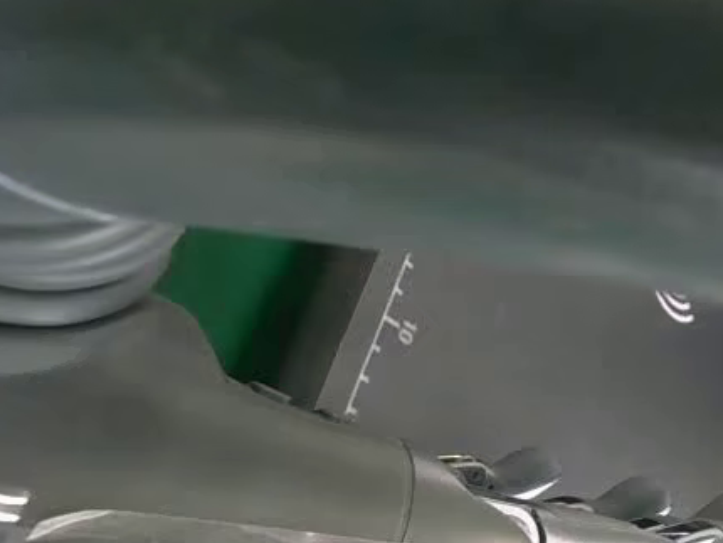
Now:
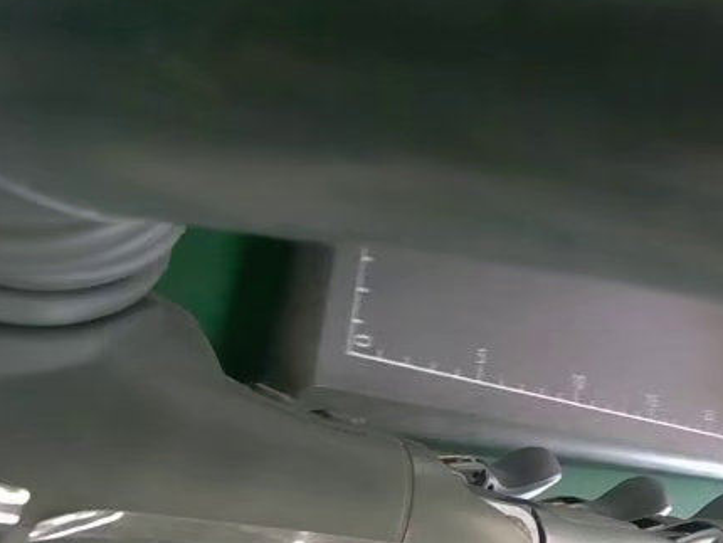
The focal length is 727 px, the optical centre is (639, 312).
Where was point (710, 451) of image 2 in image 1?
out of view
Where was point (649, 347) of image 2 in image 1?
out of view
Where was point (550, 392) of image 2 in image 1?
out of view
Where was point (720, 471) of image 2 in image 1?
out of view
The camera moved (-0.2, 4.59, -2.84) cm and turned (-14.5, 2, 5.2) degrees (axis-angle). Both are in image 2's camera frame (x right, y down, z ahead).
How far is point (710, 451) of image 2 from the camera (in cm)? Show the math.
Same point in image 1: out of view, so can't triangulate
Estimated depth ~ 36.1 cm
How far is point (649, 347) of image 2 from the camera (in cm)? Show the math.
Same point in image 1: out of view, so can't triangulate
Estimated depth ~ 32.9 cm
